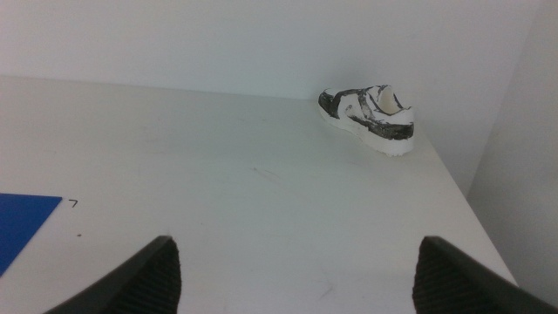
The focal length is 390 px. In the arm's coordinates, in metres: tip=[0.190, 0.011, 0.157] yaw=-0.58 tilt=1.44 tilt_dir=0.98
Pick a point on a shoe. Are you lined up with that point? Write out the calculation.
Shoe: at (368, 117)
Going straight down, the gripper lands: below the picture
Gap right in the picture: about 0.114 m
Gap up in the picture: about 0.390 m
Picture right, in the arm's axes = (cos(yaw), sin(yaw)) = (cos(-0.58), sin(-0.58)) = (0.836, -0.548)
Picture up, in the arm's axes = (-sin(yaw), cos(yaw)) = (0.548, 0.836)
Move = gap right * picture right + gap up * picture up = 0.114 * (0.836, -0.548) + 0.390 * (0.548, 0.836) = (0.309, 0.264) m
New position = tip + move = (0.190, 0.011) + (0.309, 0.264) = (0.499, 0.275) m
Distance to move = sqrt(0.309^2 + 0.264^2) = 0.406 m
Lined up (within 0.02 m)? 0.406 >= 0.02, so no
